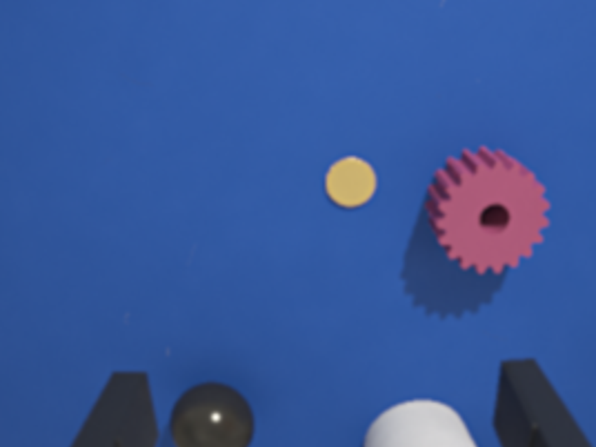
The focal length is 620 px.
- Along the viewing direction, how far away is pixel <363, 174> in centimetres?
- 25.1 centimetres
- Along the viewing direction, how far away is pixel <70, 167> in centimetres?
- 25.2 centimetres
- how far between the coin located at <350, 181> and pixel <314, 87>
I need it in centimetres.
- 4.1 centimetres
- Tell me the distance from the viewpoint to the gear located at <497, 223>. I need it in centimetres.
- 24.4 centimetres
- quick q: pixel <118, 239> under 18 centimetres from the cam?
- no
- What is the Euclidean distance between the gear located at <497, 223> and the ball located at <212, 423> in centimetres?
- 14.6 centimetres
